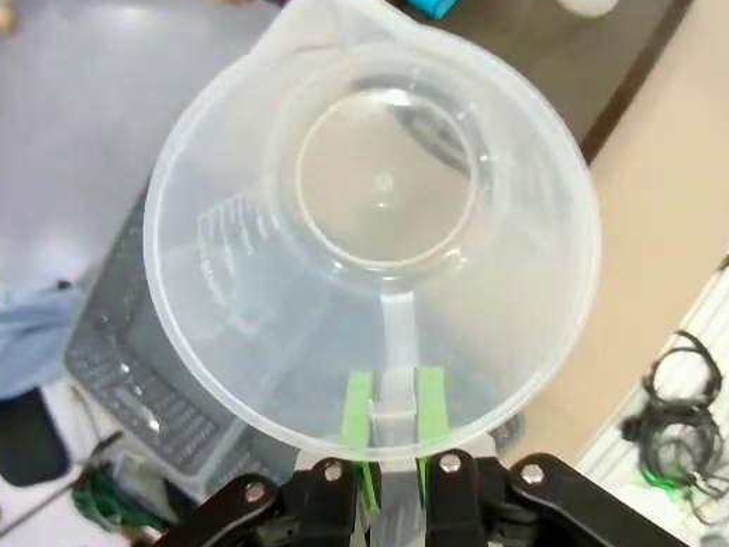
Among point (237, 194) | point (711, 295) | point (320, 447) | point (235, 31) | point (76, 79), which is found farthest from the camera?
point (76, 79)

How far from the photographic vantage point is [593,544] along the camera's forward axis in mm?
80

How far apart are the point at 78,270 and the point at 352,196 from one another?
1856 millimetres

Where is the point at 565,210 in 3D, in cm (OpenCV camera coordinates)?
(4.6, -1.4, 11.0)

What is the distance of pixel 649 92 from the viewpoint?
1.657 ft

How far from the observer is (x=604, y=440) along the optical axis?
2.276ft

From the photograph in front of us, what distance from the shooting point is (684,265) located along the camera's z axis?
52.6 centimetres

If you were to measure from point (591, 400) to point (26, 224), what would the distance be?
2.046 meters

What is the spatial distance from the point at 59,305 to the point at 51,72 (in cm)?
94.8

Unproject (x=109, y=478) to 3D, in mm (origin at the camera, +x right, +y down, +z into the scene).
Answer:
(-929, 757, 1607)

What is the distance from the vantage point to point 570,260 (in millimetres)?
108

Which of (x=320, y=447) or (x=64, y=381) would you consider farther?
(x=64, y=381)

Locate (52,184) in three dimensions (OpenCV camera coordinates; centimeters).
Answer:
(-119.5, -33.8, 169.2)

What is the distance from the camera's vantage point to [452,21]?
52.7 cm

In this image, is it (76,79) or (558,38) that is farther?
(76,79)

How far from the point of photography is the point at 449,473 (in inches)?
3.88

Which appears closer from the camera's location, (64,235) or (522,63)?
(522,63)

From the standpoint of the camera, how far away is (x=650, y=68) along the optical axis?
47.2 cm

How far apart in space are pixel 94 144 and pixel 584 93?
168.1 centimetres

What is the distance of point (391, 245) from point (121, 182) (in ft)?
5.578

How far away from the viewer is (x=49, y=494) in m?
1.880

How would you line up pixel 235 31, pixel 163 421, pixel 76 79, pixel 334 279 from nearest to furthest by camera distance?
1. pixel 334 279
2. pixel 163 421
3. pixel 235 31
4. pixel 76 79

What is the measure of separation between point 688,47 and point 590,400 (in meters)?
0.448
